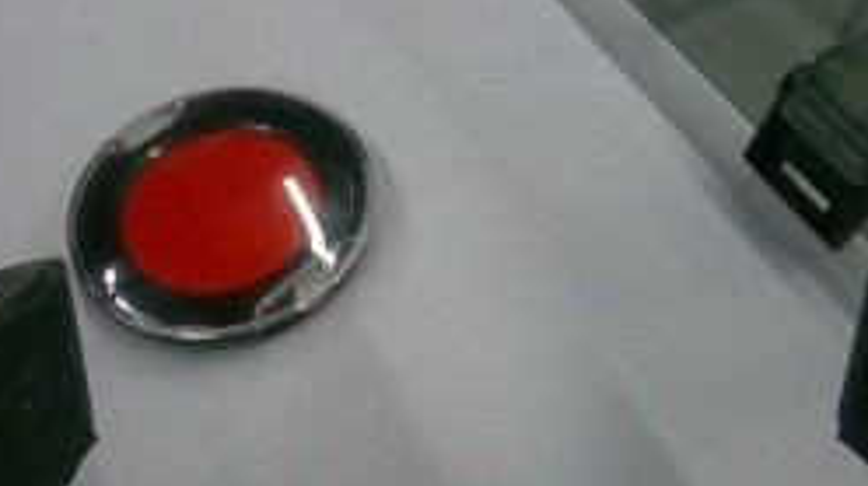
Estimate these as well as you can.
Width across the round compact, please.
1. 9.3 cm
2. 3.7 cm
3. 5.9 cm
3. 5.9 cm
Need depth of the round compact from the camera.
1. 15.6 cm
2. 10.5 cm
1. 15.6 cm
